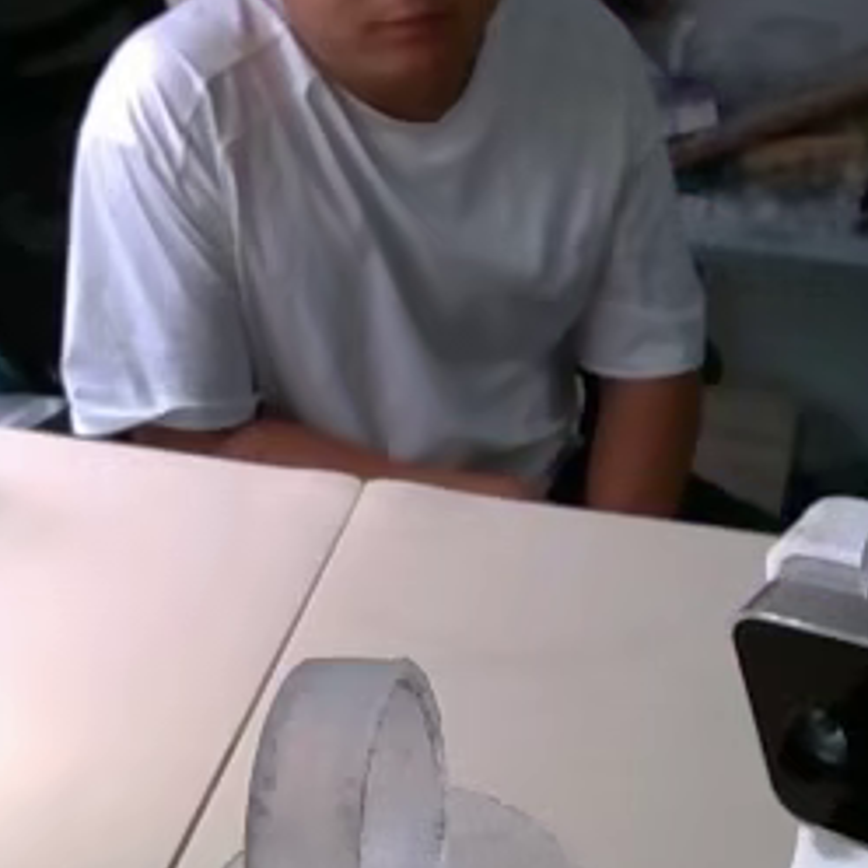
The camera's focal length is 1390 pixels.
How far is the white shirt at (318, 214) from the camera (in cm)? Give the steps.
Physical span ≈ 46.1 cm
Endpoints: (73, 200), (681, 236)
Span in pixels = √((681 - 73)² + (236 - 200)²) = 609 px
Distance from the camera = focal length × physical span / span in pixels = 1390 × 46.1 / 609 = 105.2 cm
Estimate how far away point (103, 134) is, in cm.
94.2
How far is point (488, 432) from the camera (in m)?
1.064
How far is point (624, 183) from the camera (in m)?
1.023
